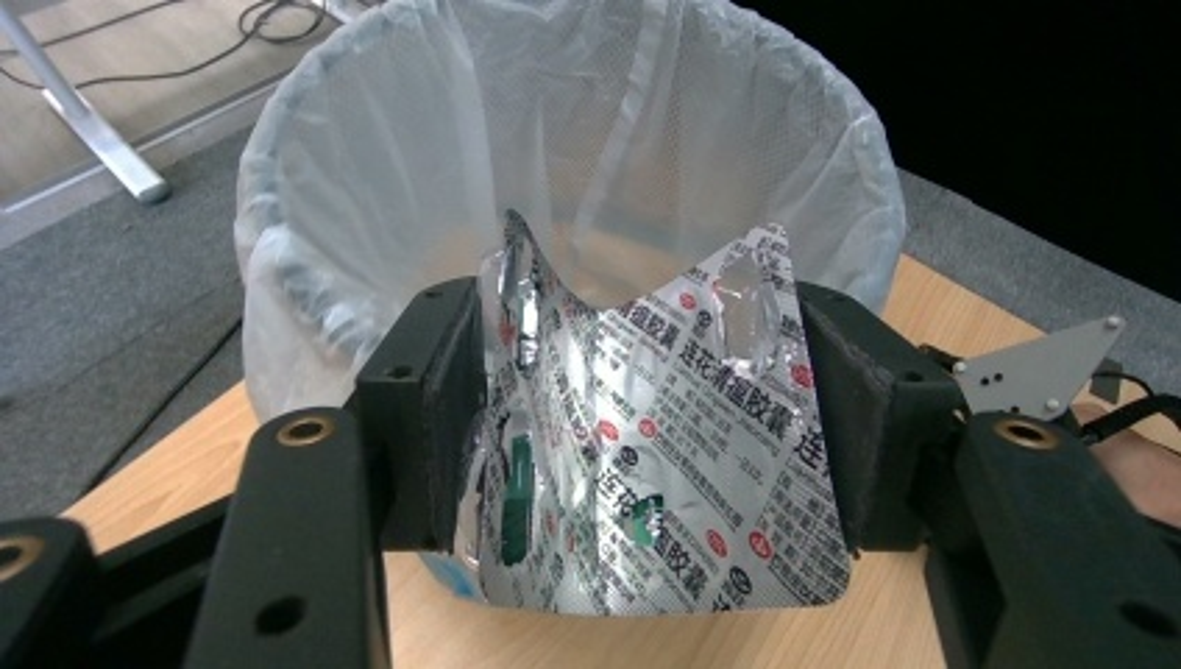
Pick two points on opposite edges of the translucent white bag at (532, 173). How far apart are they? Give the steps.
Real span ≈ 23.8 cm
Opposite edges: (236, 227), (872, 113)
Span in pixels = √((872 − 236)² + (227 − 113)²) = 646 px
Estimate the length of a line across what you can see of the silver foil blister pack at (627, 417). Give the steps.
Real span ≈ 5.1 cm
Opposite edges: (484, 410), (821, 428)
Span in pixels = √((821 − 484)² + (428 − 410)²) = 337 px
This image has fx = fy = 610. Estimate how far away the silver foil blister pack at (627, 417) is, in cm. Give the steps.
Depth = focal length × real span / span in pixels = 610 × 5.1 / 337 = 9.2 cm
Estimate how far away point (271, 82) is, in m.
1.66
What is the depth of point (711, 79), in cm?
29.4
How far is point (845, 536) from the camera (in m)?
0.09
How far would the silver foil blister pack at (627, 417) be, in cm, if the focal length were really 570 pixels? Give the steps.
Depth = focal length × real span / span in pixels = 570 × 5.1 / 337 = 8.6 cm
